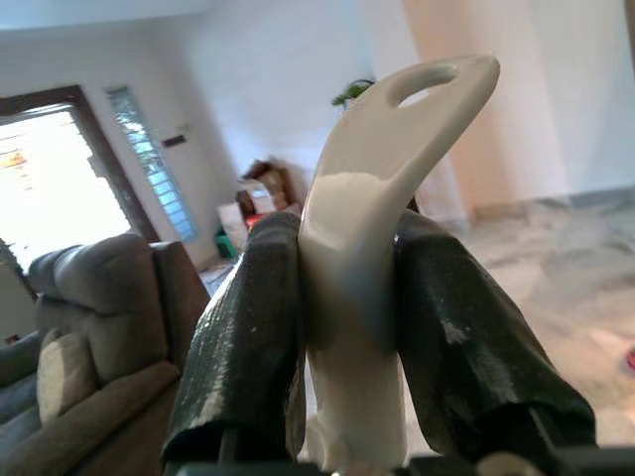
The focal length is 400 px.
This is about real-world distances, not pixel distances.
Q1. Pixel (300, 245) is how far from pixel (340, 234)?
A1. 0.9 cm.

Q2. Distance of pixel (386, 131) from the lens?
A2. 7.6 cm.

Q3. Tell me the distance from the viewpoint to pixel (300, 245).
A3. 7.6 cm.

